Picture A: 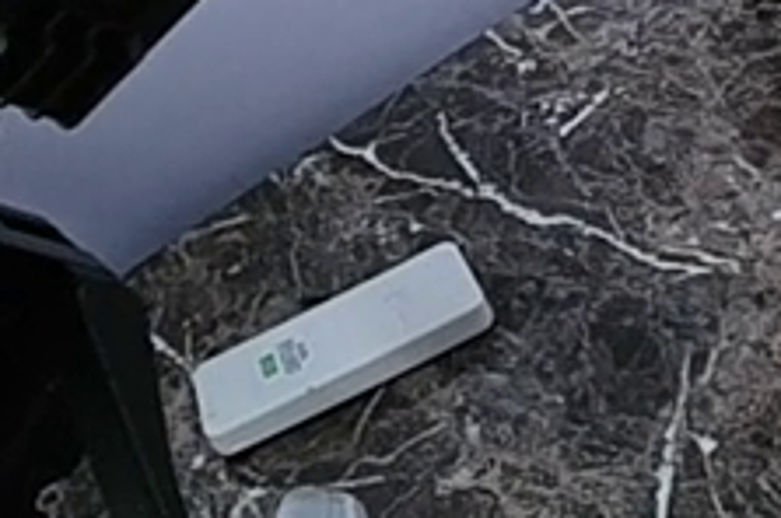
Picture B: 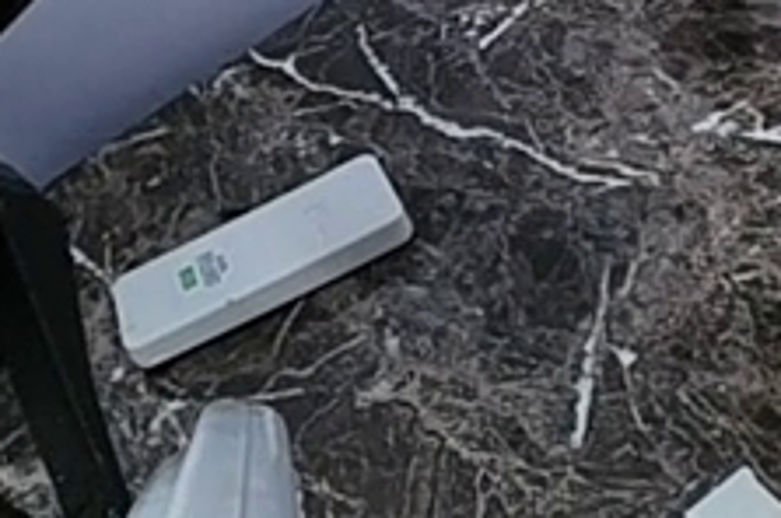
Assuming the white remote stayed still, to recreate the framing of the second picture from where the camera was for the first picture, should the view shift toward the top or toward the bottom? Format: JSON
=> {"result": "toward the bottom"}
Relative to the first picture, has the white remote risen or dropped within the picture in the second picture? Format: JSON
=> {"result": "risen"}
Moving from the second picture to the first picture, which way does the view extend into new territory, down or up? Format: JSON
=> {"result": "up"}
